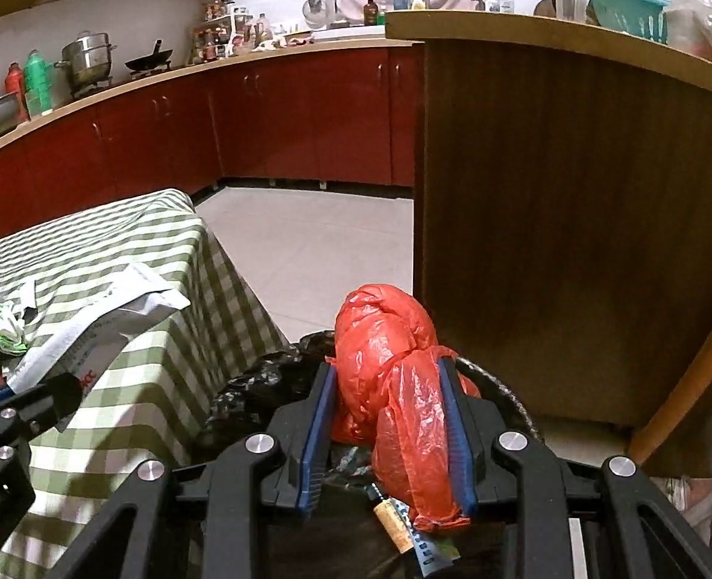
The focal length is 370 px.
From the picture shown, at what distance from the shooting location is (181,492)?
0.067 meters

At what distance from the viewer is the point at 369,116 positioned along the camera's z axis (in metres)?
1.506

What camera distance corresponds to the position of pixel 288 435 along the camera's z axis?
0.084 meters

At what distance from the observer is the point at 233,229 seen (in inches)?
64.43

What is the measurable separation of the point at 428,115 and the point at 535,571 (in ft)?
1.580

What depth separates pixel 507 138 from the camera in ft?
1.346

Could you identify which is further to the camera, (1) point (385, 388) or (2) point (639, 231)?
(2) point (639, 231)

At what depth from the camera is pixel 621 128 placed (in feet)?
1.099

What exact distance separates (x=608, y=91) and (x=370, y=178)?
1435 millimetres

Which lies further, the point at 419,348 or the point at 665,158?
the point at 665,158

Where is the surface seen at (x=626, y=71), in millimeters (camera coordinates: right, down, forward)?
(311, -257, 290)

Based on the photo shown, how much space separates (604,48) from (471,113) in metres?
0.192

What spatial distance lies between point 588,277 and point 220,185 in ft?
6.840

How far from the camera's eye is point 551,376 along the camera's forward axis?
0.606 metres

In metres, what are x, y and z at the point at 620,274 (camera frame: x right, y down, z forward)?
(0.385, -0.020, 0.442)

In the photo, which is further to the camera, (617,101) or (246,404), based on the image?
(617,101)

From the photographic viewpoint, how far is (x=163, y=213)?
35.4 cm
